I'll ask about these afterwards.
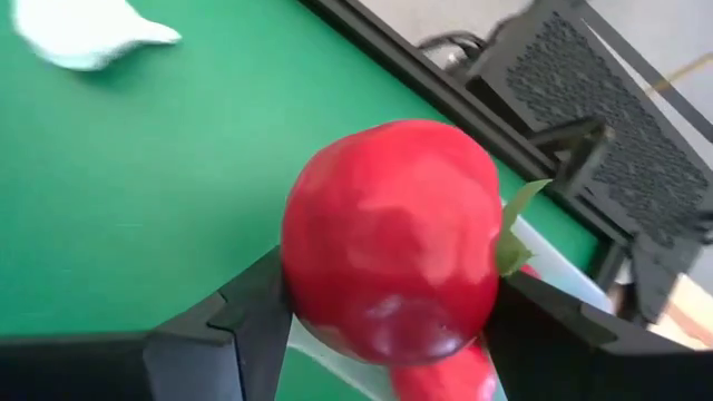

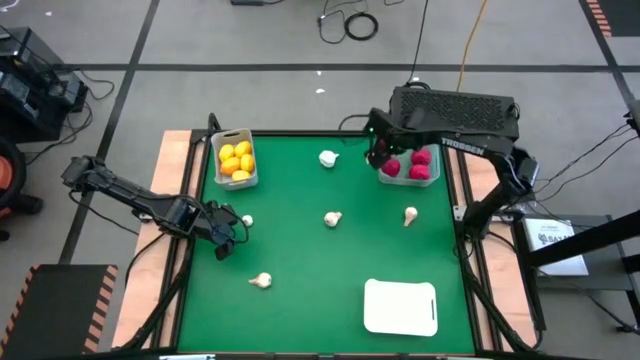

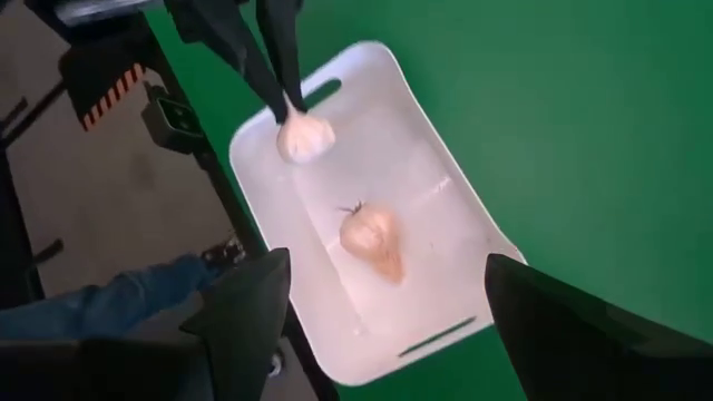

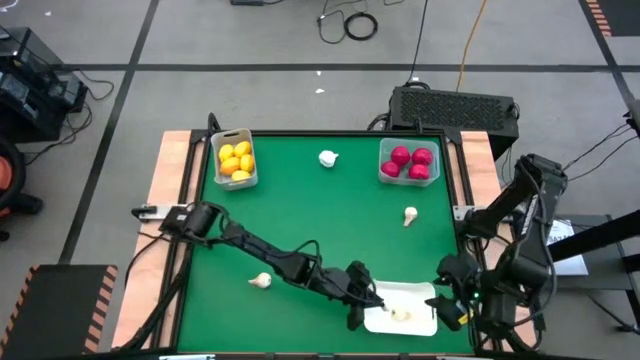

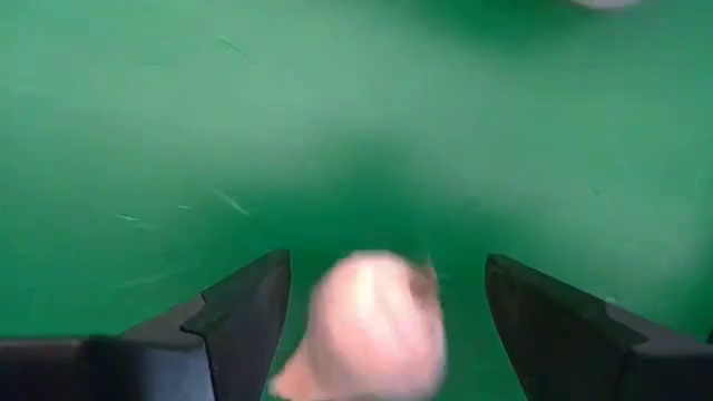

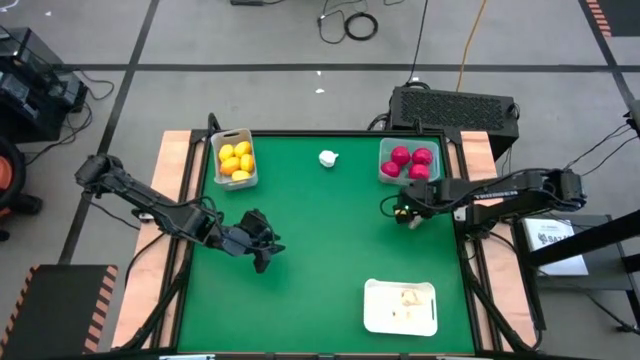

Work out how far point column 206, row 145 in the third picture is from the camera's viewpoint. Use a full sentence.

The range from the camera to point column 206, row 145 in the third picture is 38.7 centimetres.

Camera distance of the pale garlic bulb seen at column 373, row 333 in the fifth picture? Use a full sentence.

The estimated depth of the pale garlic bulb seen at column 373, row 333 in the fifth picture from the camera is 10.0 centimetres.

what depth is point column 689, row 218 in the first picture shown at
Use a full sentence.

From the look of it, point column 689, row 218 in the first picture shown is 65.3 centimetres from the camera.

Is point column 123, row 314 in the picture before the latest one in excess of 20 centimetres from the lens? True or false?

false

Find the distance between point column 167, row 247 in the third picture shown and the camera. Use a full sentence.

The scene depth at point column 167, row 247 in the third picture shown is 149.0 centimetres.

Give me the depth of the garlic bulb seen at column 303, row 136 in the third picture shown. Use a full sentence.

From the lens, the garlic bulb seen at column 303, row 136 in the third picture shown is about 20.1 centimetres away.

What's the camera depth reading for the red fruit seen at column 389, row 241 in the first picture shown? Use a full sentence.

Measured from the camera, the red fruit seen at column 389, row 241 in the first picture shown is 7.3 centimetres away.

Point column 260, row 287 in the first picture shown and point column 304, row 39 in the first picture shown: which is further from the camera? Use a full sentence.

Of point column 260, row 287 in the first picture shown and point column 304, row 39 in the first picture shown, the camera is farther from point column 304, row 39 in the first picture shown.

